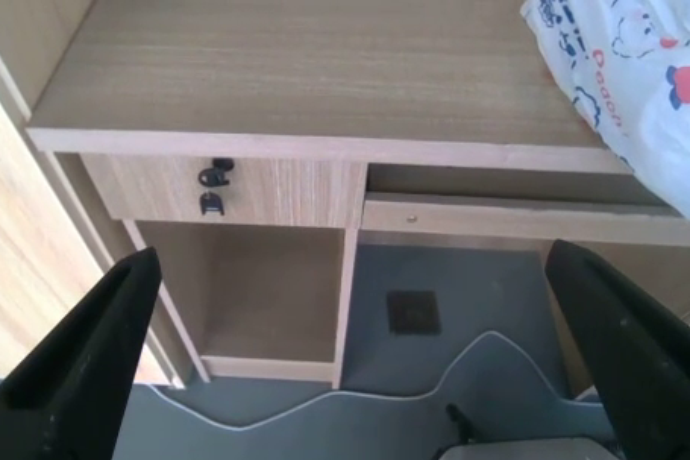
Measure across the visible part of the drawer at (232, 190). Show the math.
True size ≈ 26.8 cm
Endpoints: (96, 186), (363, 195)
Apparent size = √((363 - 96)² + (195 - 186)²) = 267 px
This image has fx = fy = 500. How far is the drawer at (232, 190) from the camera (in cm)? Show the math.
Distance from the camera = focal length × true size / apparent size = 500 × 26.8 / 267 = 50.2 cm
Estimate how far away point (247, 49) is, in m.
0.49
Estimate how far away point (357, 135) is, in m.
0.42
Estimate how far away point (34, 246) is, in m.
0.58
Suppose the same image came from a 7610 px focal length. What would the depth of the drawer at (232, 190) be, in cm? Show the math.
Distance from the camera = focal length × true size / apparent size = 7610 × 26.8 / 267 = 763.9 cm
